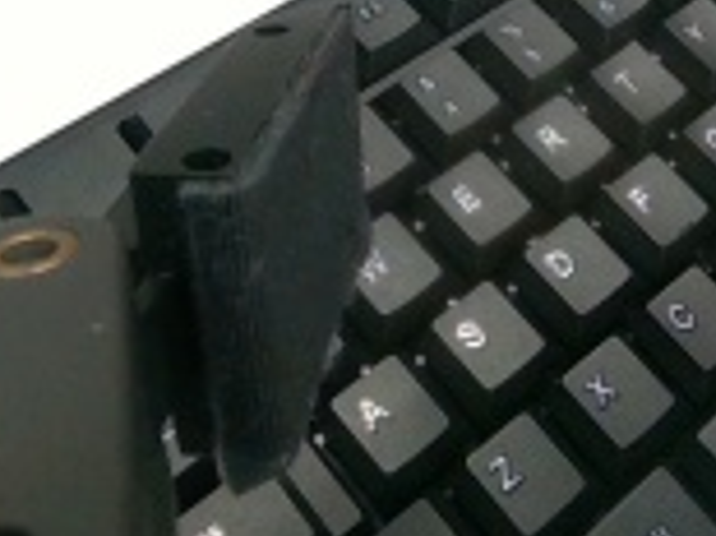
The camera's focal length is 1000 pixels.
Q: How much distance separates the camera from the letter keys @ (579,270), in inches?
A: roughly 6.2 in
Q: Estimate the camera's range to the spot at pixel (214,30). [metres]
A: roughly 0.203 m
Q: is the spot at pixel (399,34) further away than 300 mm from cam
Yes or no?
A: no
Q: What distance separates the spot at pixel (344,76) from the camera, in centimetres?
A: roughly 10.7 cm
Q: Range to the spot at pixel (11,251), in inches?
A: roughly 3.3 in
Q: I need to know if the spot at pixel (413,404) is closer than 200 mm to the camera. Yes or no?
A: yes
